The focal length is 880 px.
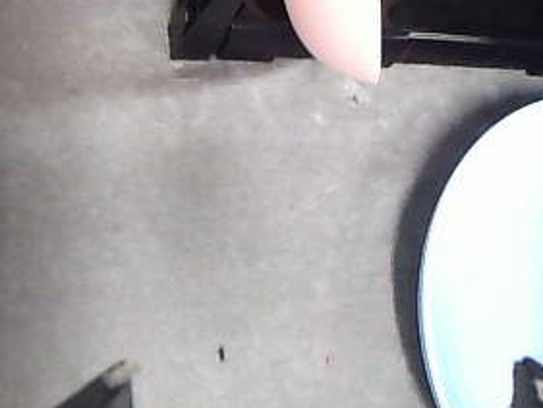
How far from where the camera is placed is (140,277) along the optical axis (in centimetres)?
32.4

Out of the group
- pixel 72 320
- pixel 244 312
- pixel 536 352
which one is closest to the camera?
pixel 72 320

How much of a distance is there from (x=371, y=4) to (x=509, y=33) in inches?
6.87

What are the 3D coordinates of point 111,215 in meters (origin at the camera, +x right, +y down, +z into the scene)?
(-0.058, 0.004, 0.325)

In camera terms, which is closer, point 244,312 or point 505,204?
point 244,312

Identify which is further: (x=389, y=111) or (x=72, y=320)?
(x=389, y=111)

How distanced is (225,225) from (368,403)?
0.090 m

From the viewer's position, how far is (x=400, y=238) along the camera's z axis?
0.368 m

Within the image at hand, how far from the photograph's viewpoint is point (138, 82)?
34.0 centimetres

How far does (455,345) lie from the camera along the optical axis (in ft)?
1.202

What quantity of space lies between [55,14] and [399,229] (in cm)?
16.2

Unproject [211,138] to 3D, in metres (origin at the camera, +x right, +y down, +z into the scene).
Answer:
(-0.023, -0.026, 0.346)

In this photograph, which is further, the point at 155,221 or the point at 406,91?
the point at 406,91

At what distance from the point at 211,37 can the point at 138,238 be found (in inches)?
3.17

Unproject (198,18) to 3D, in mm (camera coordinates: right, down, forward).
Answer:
(-26, -67, 318)

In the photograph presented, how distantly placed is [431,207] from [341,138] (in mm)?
51

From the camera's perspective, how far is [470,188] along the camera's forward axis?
1.246 ft

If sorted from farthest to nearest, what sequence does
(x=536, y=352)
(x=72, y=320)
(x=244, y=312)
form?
(x=536, y=352)
(x=244, y=312)
(x=72, y=320)

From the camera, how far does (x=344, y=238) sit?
35.8 centimetres

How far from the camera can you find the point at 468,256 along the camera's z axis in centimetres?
37.8

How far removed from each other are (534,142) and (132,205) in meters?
0.188

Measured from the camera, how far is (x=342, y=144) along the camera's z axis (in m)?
0.367

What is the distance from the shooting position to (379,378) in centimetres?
35.1
